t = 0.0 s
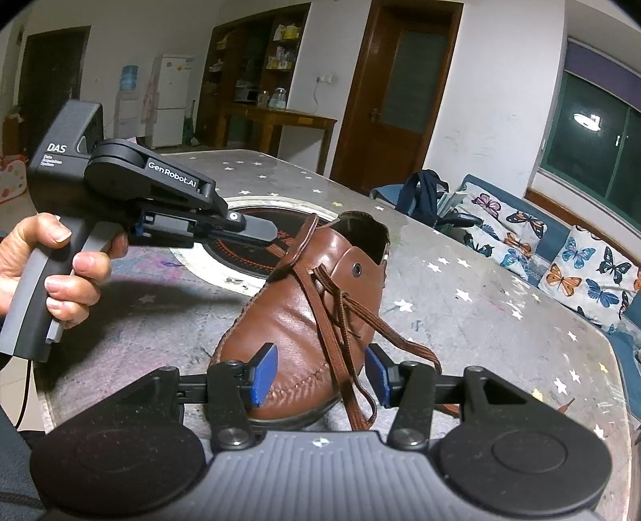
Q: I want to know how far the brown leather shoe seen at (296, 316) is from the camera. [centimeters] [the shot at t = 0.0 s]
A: Approximately 21 centimeters.
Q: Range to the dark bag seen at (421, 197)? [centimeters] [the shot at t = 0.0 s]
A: Approximately 130 centimeters.
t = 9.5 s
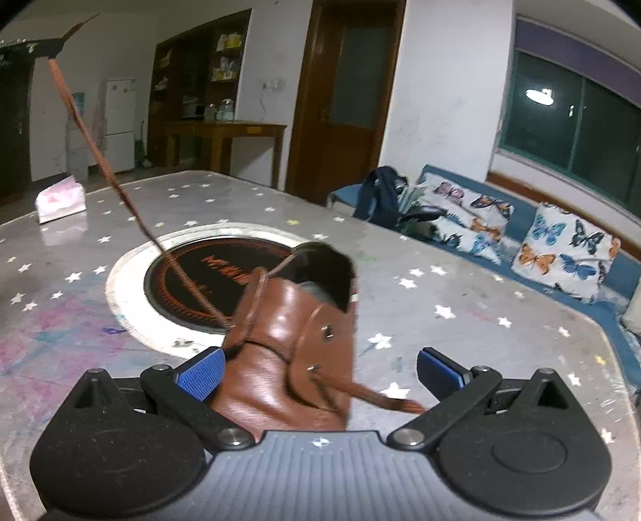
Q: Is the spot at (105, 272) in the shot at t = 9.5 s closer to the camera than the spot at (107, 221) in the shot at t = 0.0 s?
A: No.
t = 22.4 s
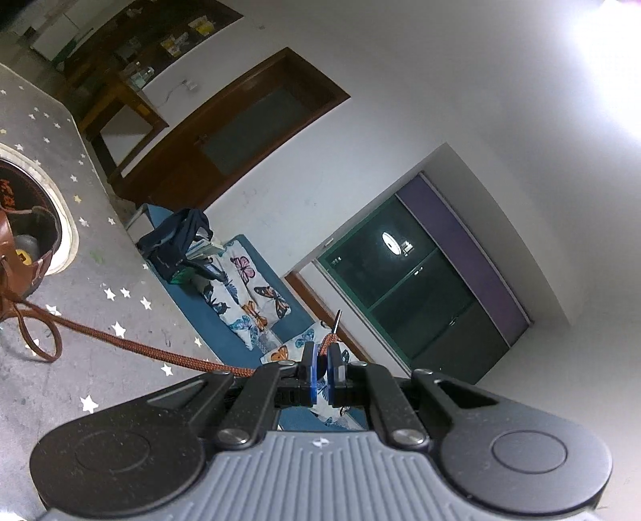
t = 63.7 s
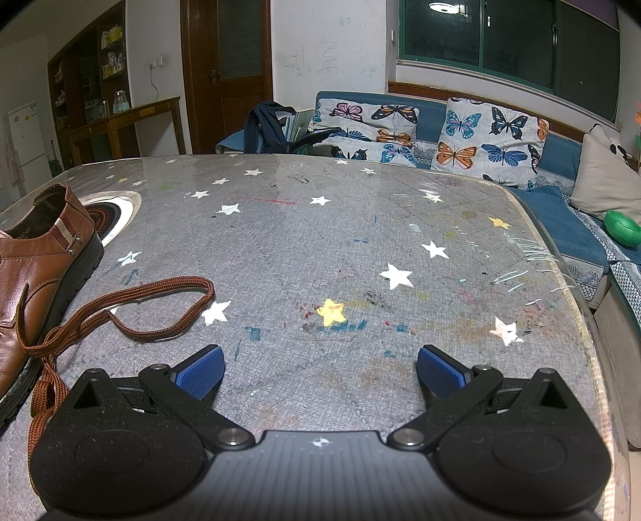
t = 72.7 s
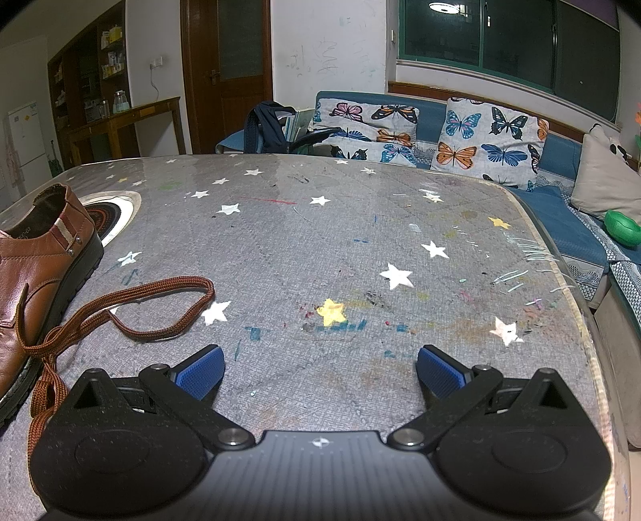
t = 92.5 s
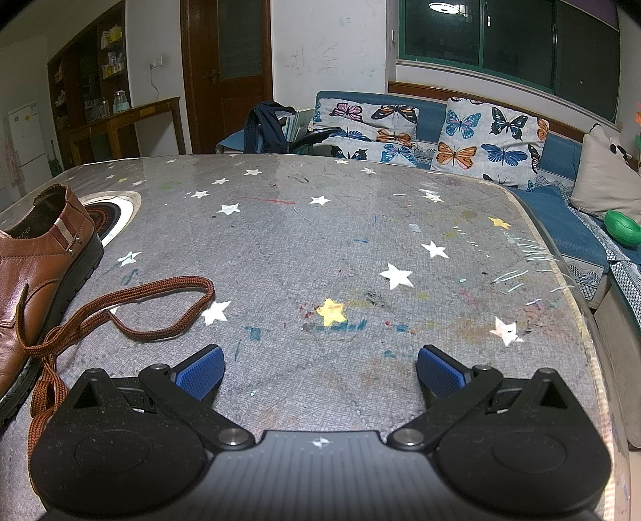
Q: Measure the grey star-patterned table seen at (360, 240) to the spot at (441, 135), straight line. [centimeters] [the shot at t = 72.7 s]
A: Approximately 154 centimeters.
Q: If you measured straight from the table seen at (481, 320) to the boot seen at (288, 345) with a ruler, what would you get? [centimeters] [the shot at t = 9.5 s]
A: Approximately 30 centimeters.
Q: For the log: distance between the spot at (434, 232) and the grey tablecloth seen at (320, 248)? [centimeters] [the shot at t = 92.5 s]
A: Approximately 11 centimeters.
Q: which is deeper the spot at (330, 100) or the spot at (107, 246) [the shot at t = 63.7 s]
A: The spot at (330, 100).
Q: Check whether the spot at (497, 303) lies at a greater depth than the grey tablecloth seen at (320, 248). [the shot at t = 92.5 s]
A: No.
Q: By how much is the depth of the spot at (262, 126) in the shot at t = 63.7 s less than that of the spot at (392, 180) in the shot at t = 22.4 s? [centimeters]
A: 102 centimeters.
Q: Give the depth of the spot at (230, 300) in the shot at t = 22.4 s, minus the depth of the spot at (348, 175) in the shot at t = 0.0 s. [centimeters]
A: -102 centimeters.
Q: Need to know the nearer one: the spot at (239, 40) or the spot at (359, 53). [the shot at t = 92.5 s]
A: The spot at (359, 53).
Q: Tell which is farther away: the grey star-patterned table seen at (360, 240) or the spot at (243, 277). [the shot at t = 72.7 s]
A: The grey star-patterned table seen at (360, 240).
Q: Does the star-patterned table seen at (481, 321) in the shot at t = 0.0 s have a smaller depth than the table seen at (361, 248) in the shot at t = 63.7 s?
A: No.
